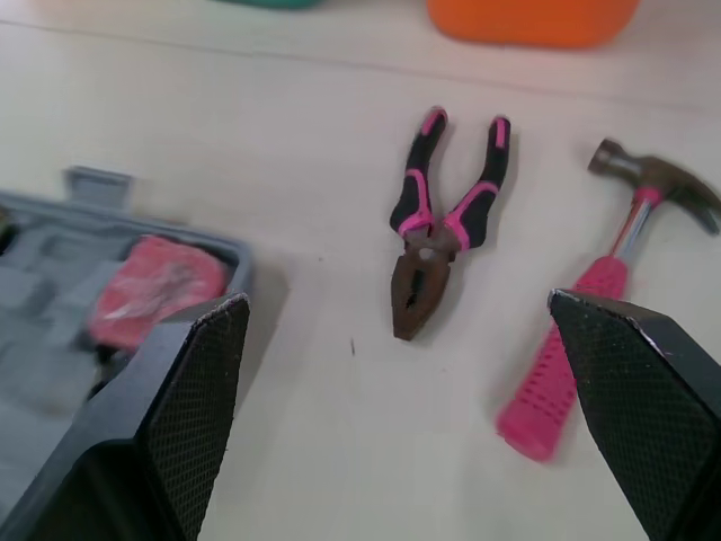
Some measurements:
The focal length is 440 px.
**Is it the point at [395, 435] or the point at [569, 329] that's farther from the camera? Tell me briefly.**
Probably the point at [395, 435].

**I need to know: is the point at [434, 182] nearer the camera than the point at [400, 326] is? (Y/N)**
N

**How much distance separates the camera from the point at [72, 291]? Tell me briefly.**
Roughly 233 mm from the viewpoint.

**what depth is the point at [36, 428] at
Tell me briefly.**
About 189 mm from the camera.

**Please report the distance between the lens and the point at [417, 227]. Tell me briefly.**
232 mm.

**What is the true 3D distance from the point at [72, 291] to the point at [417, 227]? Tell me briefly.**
It comes to 188 mm.

